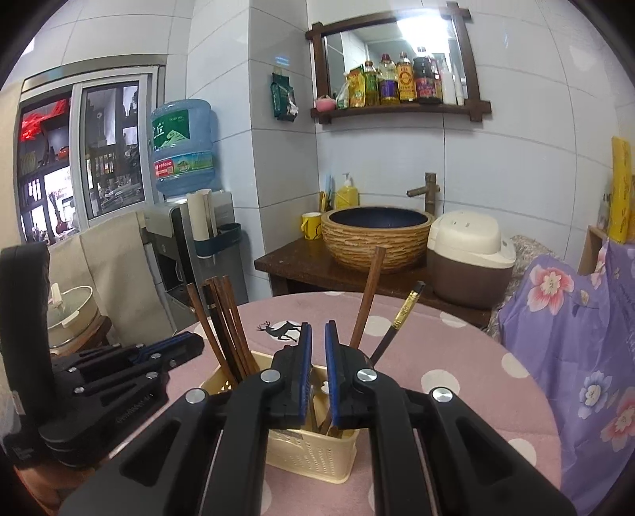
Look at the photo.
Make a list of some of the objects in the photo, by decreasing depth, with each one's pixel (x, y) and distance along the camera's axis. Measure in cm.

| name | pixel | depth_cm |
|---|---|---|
| yellow mug | [310, 227] | 103.9 |
| yellow soap bottle | [347, 196] | 101.4 |
| brown faucet | [431, 188] | 78.6 |
| blue water bottle | [183, 159] | 73.1 |
| sauce bottle | [370, 73] | 71.8 |
| sauce bottle | [387, 80] | 69.4 |
| sauce bottle | [407, 91] | 67.6 |
| woven basin sink | [351, 235] | 65.7 |
| white brown rice cooker | [470, 263] | 44.4 |
| brown wooden chopstick | [253, 368] | 23.0 |
| brown wooden chopstick | [225, 323] | 22.0 |
| brown wooden chopstick | [197, 304] | 20.0 |
| cream plastic basket | [302, 452] | 17.3 |

